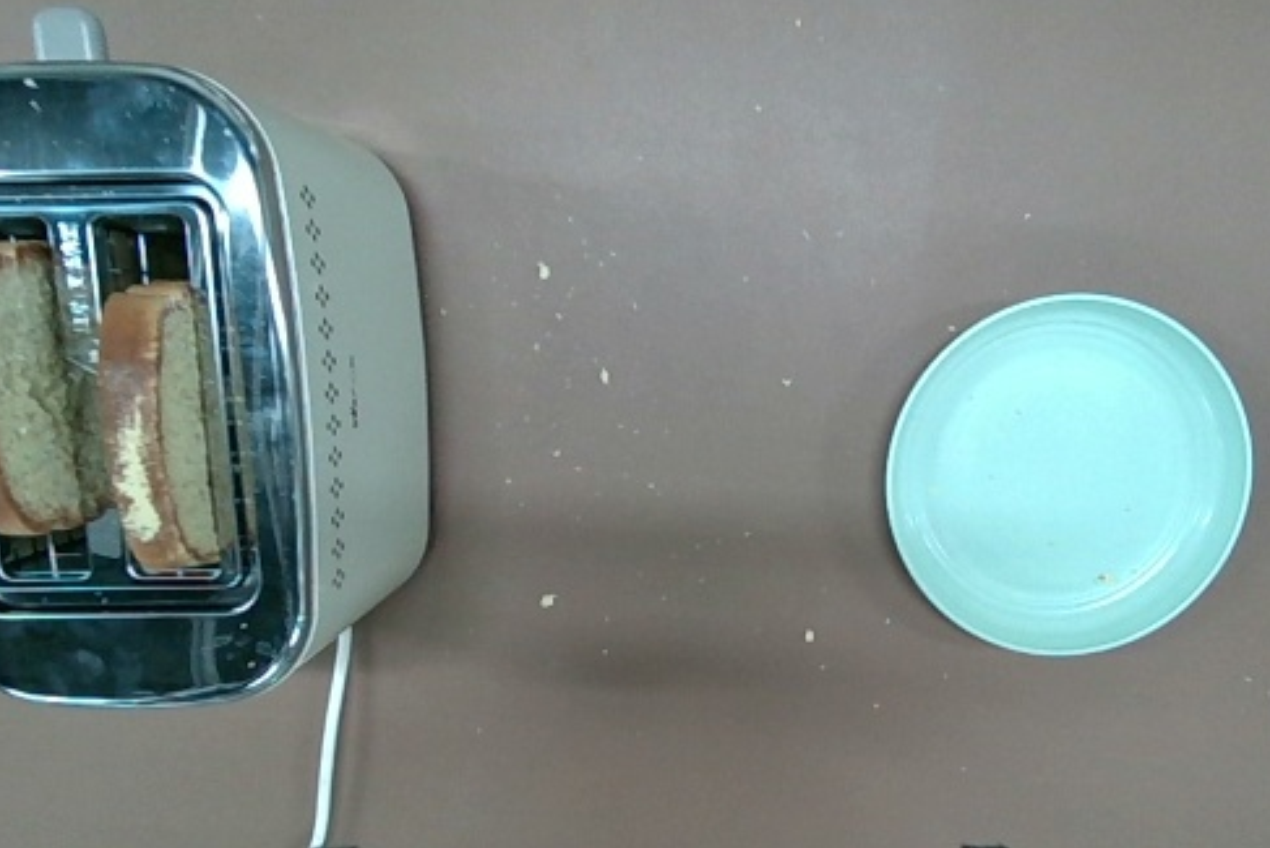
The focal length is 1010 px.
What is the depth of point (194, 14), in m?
0.53
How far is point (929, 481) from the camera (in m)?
0.56
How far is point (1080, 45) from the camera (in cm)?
52.8
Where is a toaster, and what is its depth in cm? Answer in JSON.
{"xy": [155, 176], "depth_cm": 36.6}
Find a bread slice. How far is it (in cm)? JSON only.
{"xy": [165, 460], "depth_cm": 34.4}
